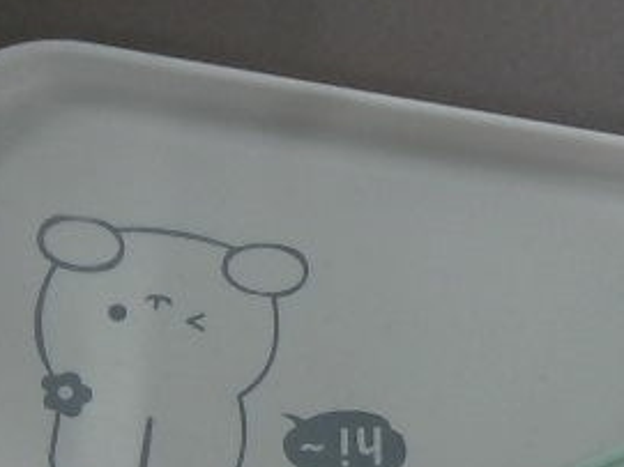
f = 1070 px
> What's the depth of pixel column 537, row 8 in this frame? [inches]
10.3
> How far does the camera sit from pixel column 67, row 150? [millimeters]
247
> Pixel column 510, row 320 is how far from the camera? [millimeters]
251
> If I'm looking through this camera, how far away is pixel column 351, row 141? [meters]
0.252
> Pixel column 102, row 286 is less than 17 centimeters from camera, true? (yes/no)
no
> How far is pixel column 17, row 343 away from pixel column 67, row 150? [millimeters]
44
